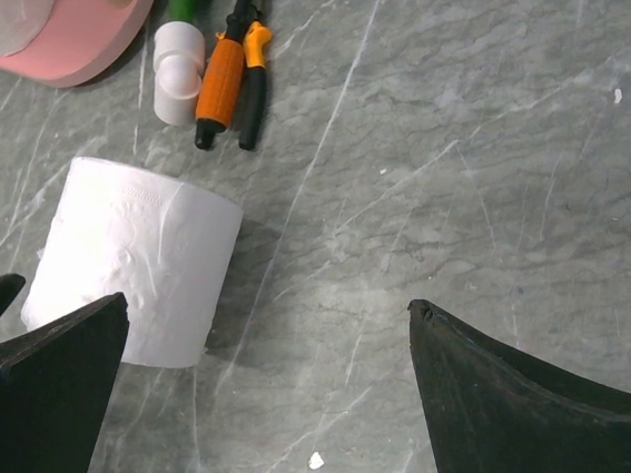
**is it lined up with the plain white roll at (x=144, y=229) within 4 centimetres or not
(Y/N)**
N.

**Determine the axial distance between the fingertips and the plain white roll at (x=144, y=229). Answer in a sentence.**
Looking down the gripper's axis, the fingertips are behind the plain white roll at (x=144, y=229) by 9.0 centimetres.

